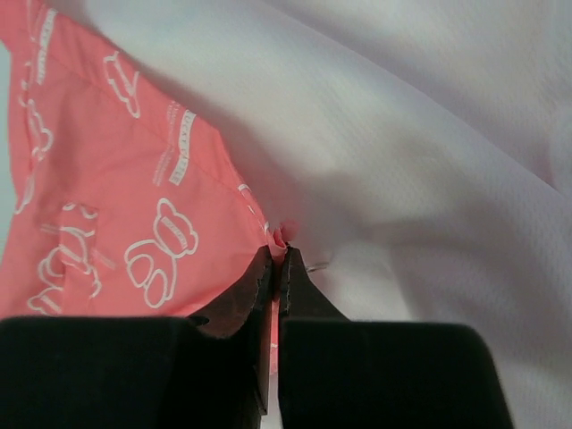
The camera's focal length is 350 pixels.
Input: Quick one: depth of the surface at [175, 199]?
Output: 16.8 cm
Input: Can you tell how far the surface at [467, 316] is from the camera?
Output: 12.4 cm
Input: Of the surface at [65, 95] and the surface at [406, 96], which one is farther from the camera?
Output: the surface at [65, 95]
